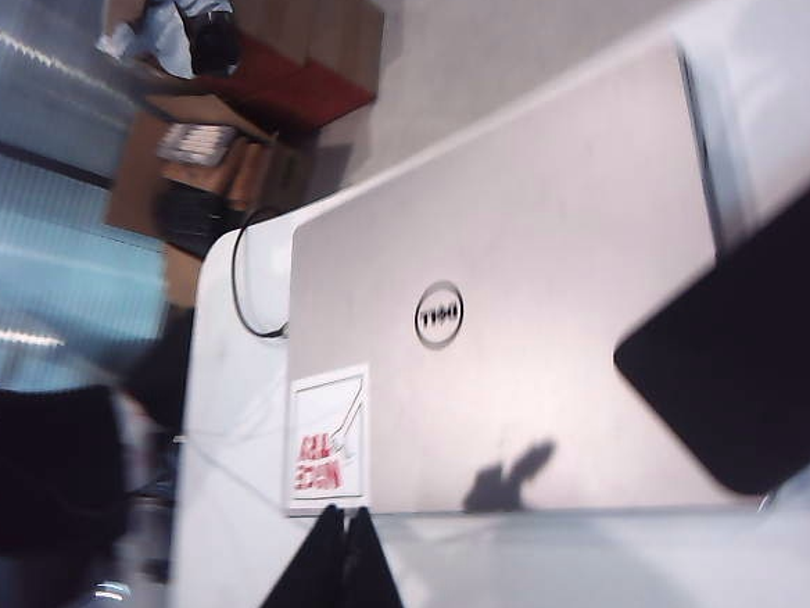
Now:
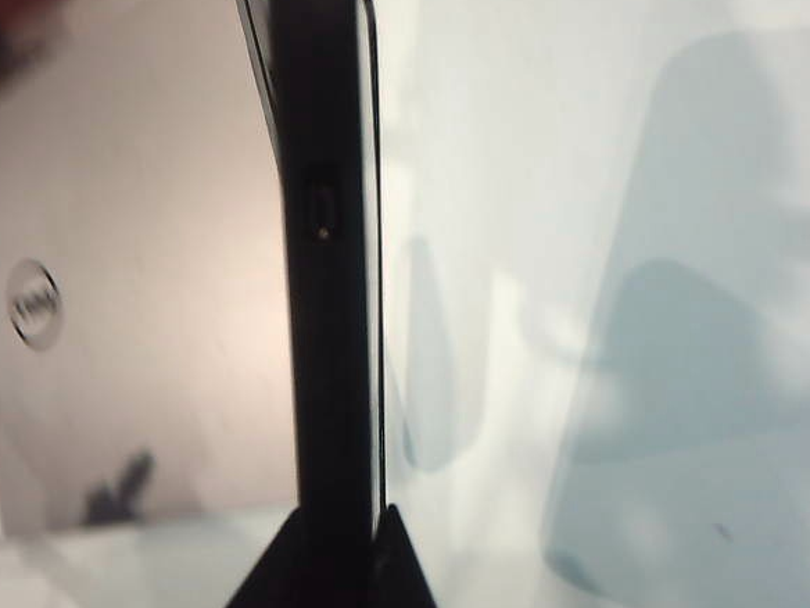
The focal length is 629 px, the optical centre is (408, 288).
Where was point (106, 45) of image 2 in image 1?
[544, 121]
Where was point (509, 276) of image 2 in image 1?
out of view
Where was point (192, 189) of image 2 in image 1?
[614, 231]
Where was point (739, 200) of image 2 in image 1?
out of view
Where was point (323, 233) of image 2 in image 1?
moved
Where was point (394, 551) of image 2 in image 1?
on the gripper
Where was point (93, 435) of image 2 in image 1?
[478, 426]
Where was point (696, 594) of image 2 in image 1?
out of view
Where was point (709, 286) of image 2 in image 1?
out of view
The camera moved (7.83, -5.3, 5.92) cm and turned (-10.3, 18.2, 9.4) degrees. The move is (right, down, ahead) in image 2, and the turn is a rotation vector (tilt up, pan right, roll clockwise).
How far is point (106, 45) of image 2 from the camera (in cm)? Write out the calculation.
In image 1: (544, 121)
Lens distortion: small
Without the rotation = (544, 121) rotated by (10.3, -18.2, -9.4) degrees = (304, -10)
Shift in x = 304 - 106 = 198 px
Pixels from centre = 304 - 408 = -104 px
Depth = (focal length · move right - pixels from centre · move ahead) / shift = (629 · 7.83 - (-104) · 5.92) / 198 = (4925.07 - (-615.68)) / 198 = 5540.75 / 198 = 28.0 cm
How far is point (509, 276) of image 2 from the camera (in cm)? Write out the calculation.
In image 1: out of view, so can't triangulate
Depth by eye ≈ 21.0 cm
